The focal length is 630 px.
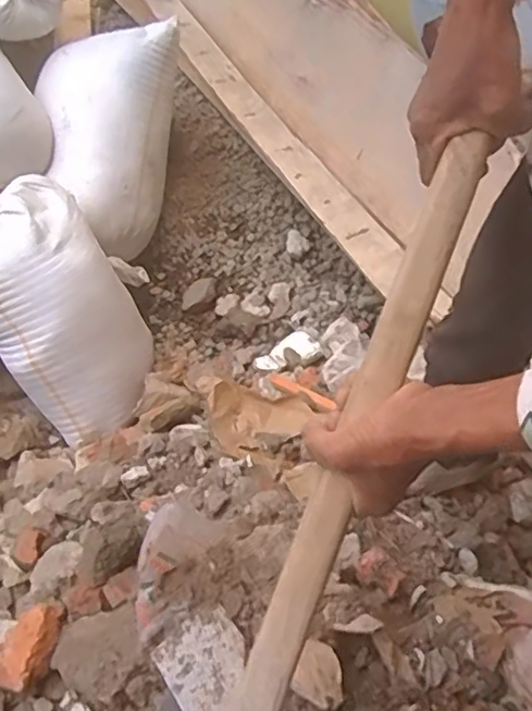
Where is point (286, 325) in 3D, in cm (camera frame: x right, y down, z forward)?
(4.4, -7.3, 141.1)

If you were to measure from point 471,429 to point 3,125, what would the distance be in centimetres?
109.2

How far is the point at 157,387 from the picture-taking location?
46.15 inches

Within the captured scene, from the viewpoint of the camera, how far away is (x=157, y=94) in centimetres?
131.5

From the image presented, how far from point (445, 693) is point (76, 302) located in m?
0.79

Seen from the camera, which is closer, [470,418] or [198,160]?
[470,418]

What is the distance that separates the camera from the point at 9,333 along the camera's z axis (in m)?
1.08

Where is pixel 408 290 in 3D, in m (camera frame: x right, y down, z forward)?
(0.103, -0.049, 0.461)

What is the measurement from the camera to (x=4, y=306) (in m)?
1.05

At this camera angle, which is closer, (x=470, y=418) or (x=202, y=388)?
(x=470, y=418)

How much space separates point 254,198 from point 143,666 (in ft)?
3.61

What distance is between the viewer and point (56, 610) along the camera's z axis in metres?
0.85

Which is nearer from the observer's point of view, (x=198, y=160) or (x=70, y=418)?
(x=70, y=418)

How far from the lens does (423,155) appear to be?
0.47 m

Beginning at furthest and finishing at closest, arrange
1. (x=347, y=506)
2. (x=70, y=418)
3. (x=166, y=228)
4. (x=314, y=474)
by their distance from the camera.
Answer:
(x=166, y=228) → (x=70, y=418) → (x=314, y=474) → (x=347, y=506)

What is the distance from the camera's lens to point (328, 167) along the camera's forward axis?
1.42m

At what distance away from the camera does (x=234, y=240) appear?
151.9 cm

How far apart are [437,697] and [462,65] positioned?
2.112ft

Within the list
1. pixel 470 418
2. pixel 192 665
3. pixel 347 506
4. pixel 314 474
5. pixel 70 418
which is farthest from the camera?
pixel 70 418

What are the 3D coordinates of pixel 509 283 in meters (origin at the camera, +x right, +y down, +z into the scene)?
(0.218, -0.067, 0.572)

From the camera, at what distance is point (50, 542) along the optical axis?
963mm

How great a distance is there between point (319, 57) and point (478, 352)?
1029 mm

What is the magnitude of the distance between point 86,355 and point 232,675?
606mm
